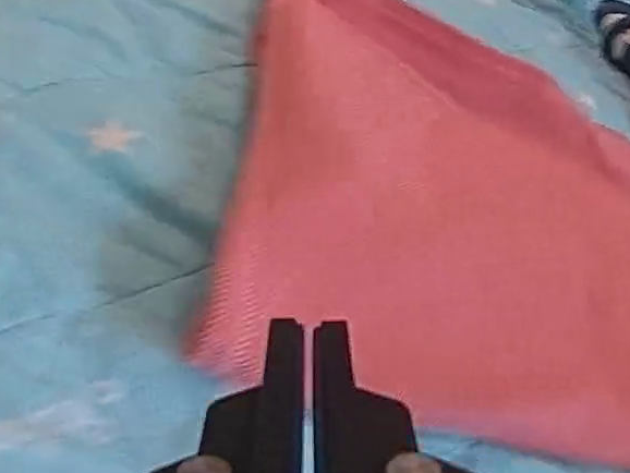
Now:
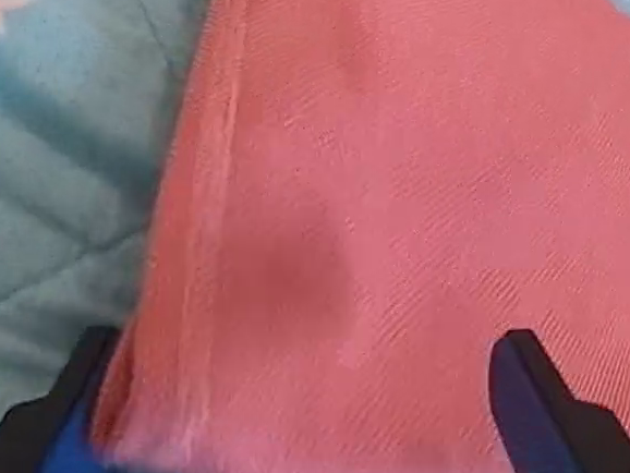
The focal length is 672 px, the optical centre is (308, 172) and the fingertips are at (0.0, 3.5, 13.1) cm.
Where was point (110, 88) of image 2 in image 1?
[192, 187]
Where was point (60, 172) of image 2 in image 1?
[165, 230]
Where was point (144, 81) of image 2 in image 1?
[212, 184]
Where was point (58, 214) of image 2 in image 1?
[164, 253]
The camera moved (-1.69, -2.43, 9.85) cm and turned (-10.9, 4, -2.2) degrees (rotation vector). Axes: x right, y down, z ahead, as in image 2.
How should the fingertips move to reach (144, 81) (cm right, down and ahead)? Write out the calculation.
Same point in image 1: (212, 184)
Lens distortion: too large to triangulate
Estimated depth ≈ 14.6 cm
Right of the camera = (x - centre x) * depth / focal length = (144 - 308) * 14.6 / 672 = -3.6 cm
Down from the camera = (y - centre y) * depth / focal length = (81 - 172) * 14.6 / 672 = -2.0 cm
Offset = (right, down, depth) - fingertips = (-3.6, -2.0, 14.6) - (0.0, 3.5, 13.1) = (-3.6, -5.5, 1.5) cm
Would the fingertips close on that exact spot? no
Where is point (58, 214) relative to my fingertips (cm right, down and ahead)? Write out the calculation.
Same point in image 1: (164, 253)
Lens distortion: noticeable, but triangulation still works here
Without the rotation = (164, 253) rotated by (10.9, -4, 2.2) degrees = (114, 118)
Disparity in y = 118 - 214 = -96 px
Pixels from centre = 118 - 172 = -54 px
Depth = (focal length * move down - pixels from centre * move ahead) / disparity = (672 * (-2.43) - (-54) * 9.85) / (-96) = (-1632.96 - (-531.9)) / (-96) = -1101.06 / (-96) = 11.5 cm
Right of the camera ≈ -4.5 cm
Down from the camera ≈ 0.7 cm
Offset = (right, down, depth) - fingertips = (-4.5, 0.7, 11.5) - (0.0, 3.5, 13.1) = (-4.5, -2.8, -1.6) cm
Would the fingertips close on that exact spot? no
